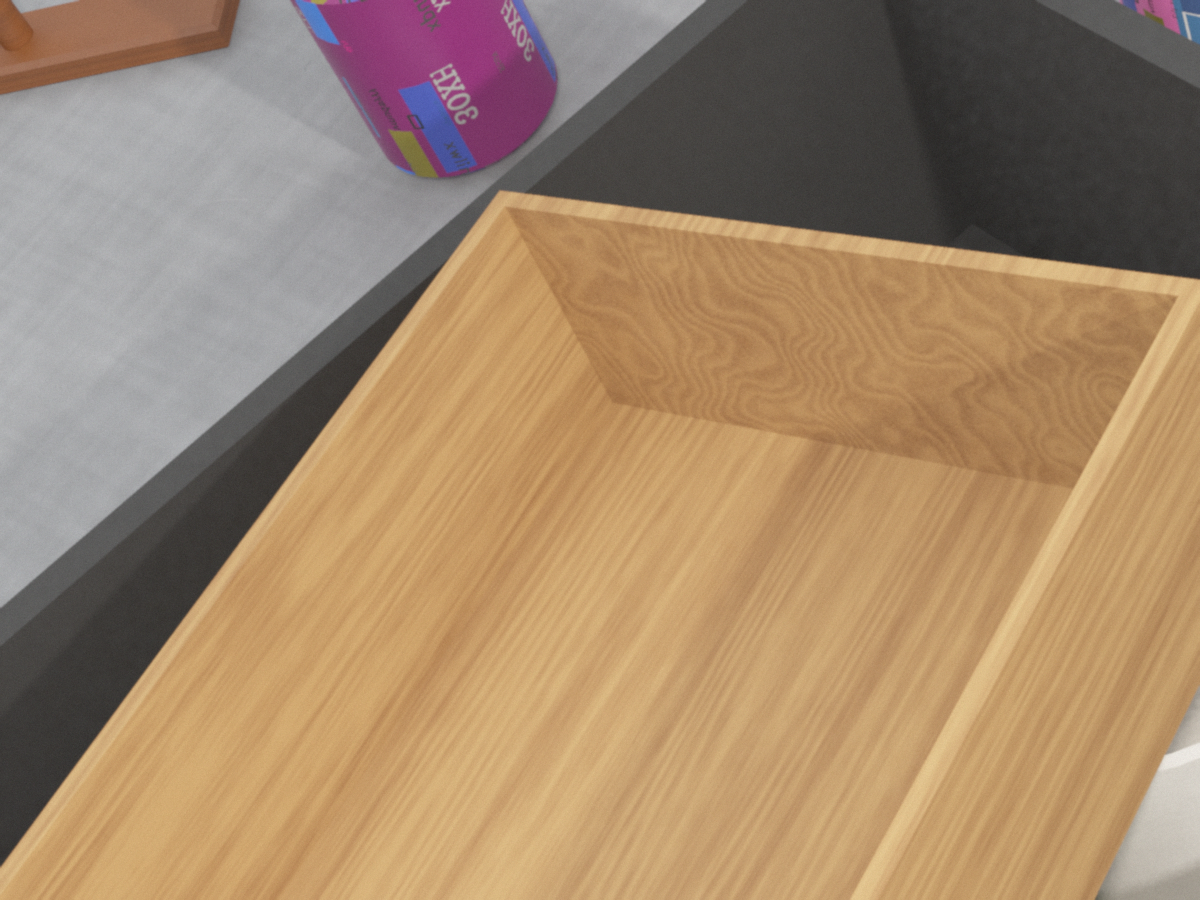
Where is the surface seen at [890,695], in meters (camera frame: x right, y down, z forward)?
(0.058, 0.049, 0.500)

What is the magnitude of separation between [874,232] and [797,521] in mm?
140

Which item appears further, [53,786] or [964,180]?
[964,180]

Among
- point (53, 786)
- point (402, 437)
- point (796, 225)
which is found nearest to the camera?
point (402, 437)

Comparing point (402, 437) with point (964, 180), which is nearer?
point (402, 437)

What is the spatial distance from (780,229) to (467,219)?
0.097 meters

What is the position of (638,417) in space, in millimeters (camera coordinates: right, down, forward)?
(9, -8, 582)

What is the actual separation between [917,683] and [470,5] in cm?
29.8

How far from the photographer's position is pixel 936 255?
0.484 m

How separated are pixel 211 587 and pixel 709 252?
0.122 m

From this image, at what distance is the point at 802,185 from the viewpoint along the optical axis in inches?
24.86

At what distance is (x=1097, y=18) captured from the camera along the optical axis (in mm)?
545

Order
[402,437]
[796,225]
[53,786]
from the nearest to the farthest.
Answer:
[402,437] < [53,786] < [796,225]

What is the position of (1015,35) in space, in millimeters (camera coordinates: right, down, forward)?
(95, -95, 575)

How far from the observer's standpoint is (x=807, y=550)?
534 millimetres

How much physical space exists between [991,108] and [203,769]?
25.6 cm

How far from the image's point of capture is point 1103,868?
0.456 metres

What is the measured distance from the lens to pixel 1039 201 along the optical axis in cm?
63.3

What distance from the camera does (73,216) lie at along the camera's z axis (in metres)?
0.821

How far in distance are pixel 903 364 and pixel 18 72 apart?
1.470 feet

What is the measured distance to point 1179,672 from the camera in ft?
1.539

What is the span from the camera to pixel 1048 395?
0.497 m
